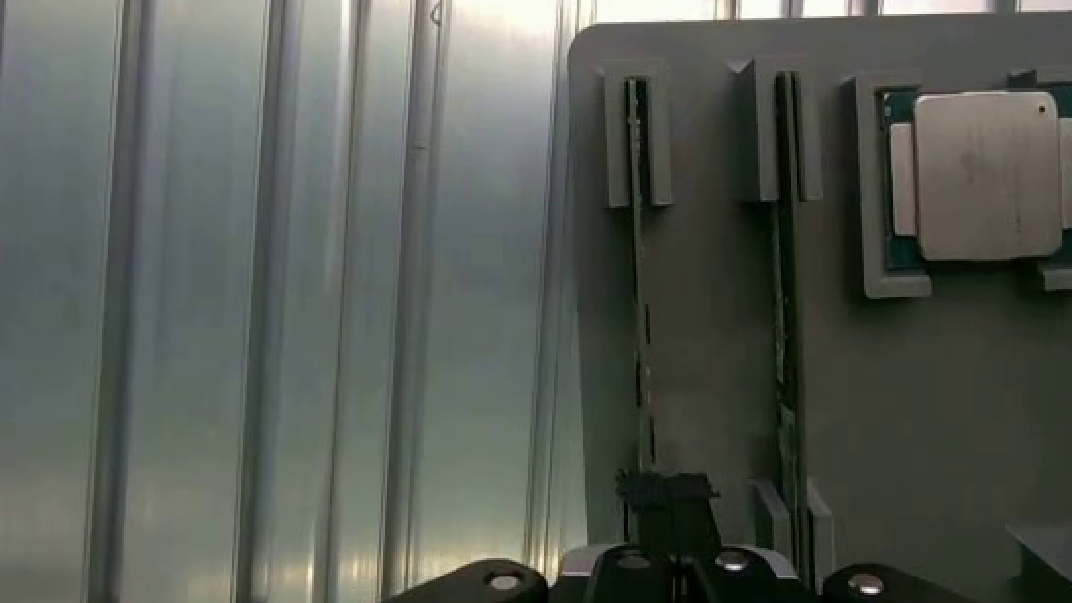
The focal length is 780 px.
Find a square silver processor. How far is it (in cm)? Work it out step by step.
Pixel: (988, 144)
Opposite edges: (986, 92), (991, 259)
Span in pixels = sqrt((991 - 986)**2 + (259 - 92)**2) = 167 px
Physical span ~ 4.2 cm
Depth = focal length * physical span / span in pixels = 780 * 4.2 / 167 = 19.6 cm
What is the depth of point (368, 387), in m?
0.211
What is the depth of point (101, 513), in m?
0.208
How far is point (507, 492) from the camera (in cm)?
21.2
